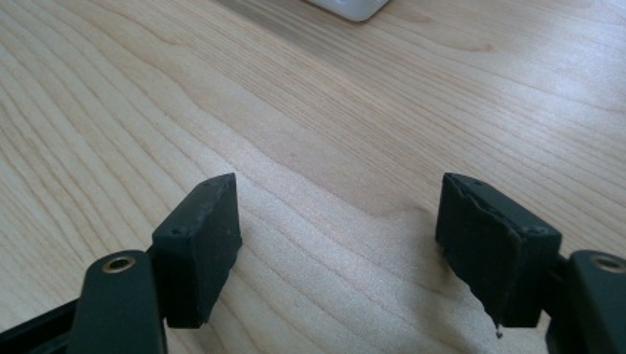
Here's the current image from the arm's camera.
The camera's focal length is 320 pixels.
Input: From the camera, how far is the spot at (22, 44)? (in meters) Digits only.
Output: 0.156
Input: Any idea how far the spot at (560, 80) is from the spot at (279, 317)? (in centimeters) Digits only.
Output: 15.5
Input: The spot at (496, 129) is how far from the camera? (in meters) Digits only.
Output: 0.129
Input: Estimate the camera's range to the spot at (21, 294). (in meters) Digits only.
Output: 0.098
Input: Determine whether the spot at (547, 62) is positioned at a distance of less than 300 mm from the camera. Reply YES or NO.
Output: YES.
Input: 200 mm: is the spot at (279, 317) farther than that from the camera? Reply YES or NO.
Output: NO.
